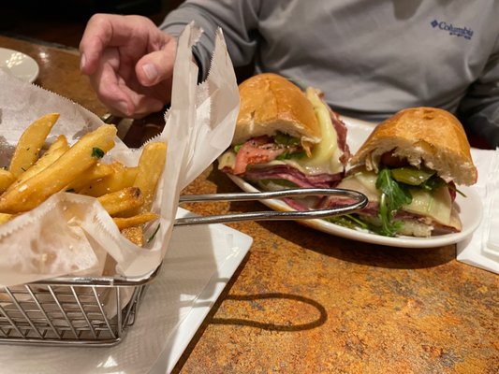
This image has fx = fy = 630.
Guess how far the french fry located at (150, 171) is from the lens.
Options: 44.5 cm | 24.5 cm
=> 44.5 cm
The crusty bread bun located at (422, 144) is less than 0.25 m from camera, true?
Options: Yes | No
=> No
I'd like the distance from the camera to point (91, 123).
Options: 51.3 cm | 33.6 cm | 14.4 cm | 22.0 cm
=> 51.3 cm
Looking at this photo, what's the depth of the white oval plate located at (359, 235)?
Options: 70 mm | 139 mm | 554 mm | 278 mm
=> 554 mm
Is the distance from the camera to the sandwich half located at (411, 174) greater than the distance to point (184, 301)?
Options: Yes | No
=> Yes
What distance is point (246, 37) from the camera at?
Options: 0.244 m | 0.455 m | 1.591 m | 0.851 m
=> 0.851 m
